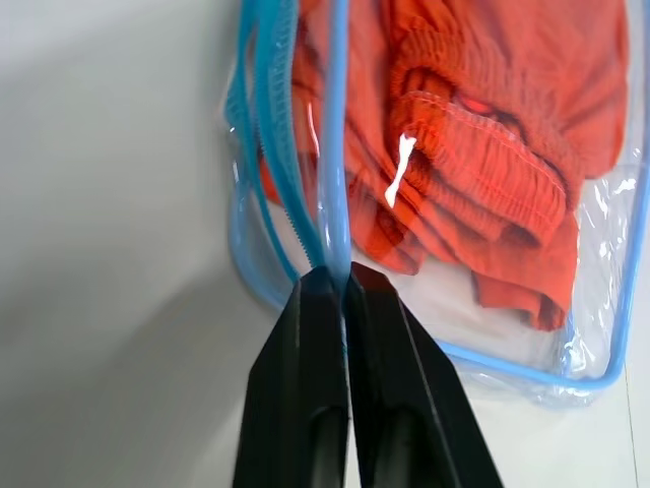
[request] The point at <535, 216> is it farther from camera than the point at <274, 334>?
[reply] yes
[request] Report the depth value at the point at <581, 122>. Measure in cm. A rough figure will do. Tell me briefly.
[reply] Estimated at 16 centimetres.
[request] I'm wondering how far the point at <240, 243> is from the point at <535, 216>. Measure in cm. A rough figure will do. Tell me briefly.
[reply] About 12 centimetres.
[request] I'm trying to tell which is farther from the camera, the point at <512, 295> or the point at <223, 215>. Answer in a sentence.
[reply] The point at <512, 295> is more distant.
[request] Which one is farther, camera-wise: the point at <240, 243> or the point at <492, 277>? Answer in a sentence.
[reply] I think the point at <492, 277>.
